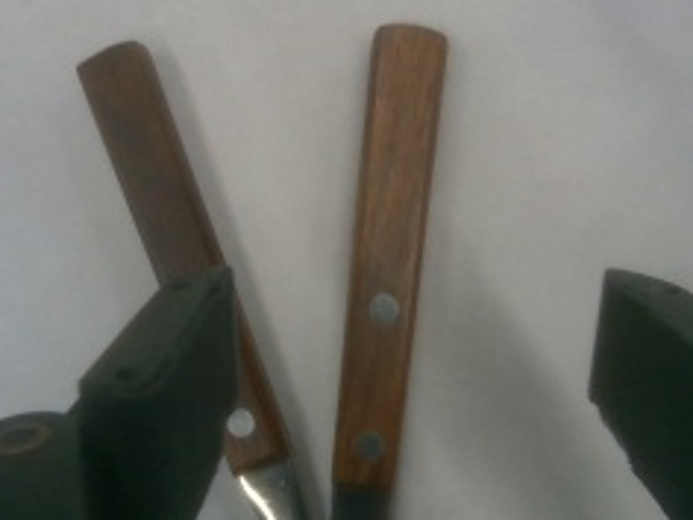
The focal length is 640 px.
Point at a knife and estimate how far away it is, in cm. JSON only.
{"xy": [406, 48], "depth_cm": 13.5}
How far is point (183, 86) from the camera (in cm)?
15.0
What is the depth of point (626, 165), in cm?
14.0
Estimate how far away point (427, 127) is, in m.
0.14
